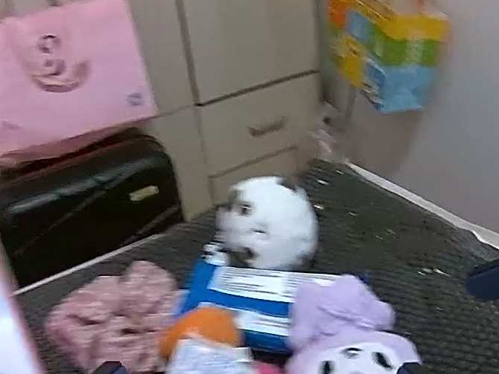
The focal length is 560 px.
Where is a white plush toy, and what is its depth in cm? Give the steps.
Pixel: (264, 221)
Edges: (217, 223), (316, 223)
Span in the image = 316 - 217 = 99 px
Actual span ≈ 7.4 cm
Depth = focal length × actual span / span in the image = 560 × 7.4 / 99 = 41.9 cm
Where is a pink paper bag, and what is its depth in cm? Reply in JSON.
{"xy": [58, 76], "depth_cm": 92.4}
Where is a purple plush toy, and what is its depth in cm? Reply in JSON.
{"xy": [347, 358], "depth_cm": 29.8}
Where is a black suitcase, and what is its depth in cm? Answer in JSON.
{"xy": [58, 214], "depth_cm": 93.0}
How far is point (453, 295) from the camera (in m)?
0.386
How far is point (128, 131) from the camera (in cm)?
106.4
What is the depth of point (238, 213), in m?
0.393
